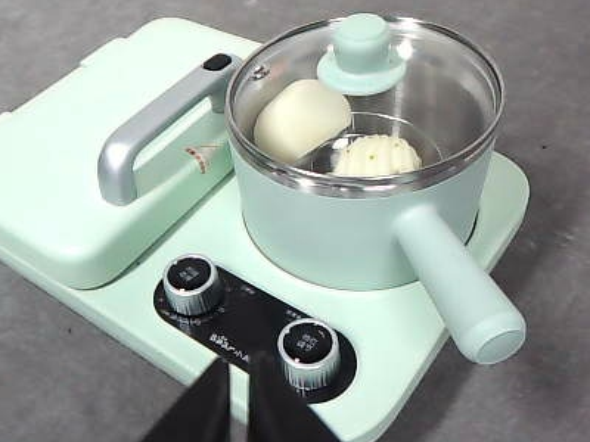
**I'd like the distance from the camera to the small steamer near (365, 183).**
That's 34.2 cm.

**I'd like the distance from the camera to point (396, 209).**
That's 35.2 cm.

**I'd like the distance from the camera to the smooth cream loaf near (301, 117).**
That's 41.7 cm.

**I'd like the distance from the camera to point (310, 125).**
That's 41.6 cm.

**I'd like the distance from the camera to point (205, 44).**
That's 53.3 cm.

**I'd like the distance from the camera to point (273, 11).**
That's 74.4 cm.

